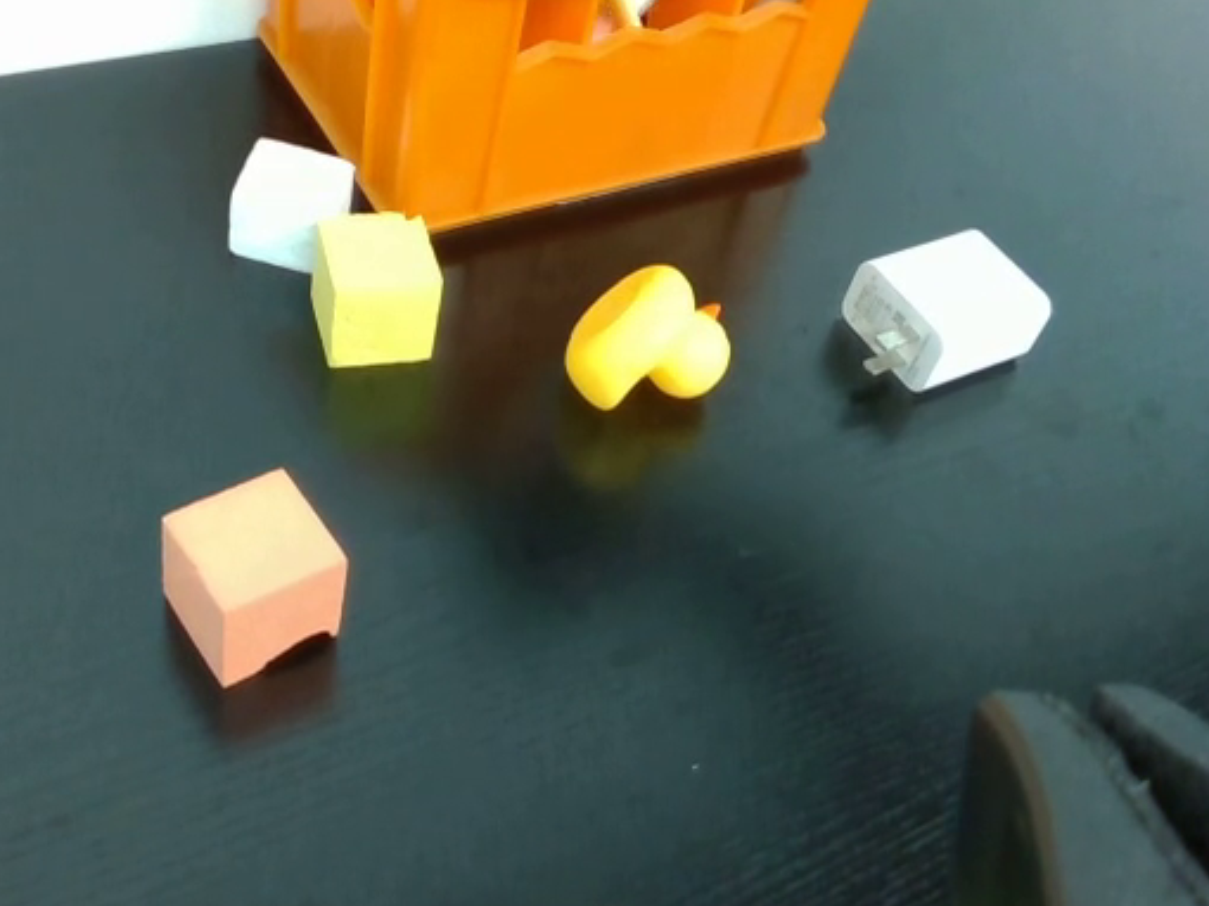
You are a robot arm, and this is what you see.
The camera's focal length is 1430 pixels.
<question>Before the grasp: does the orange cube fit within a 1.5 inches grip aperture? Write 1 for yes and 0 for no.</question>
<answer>0</answer>
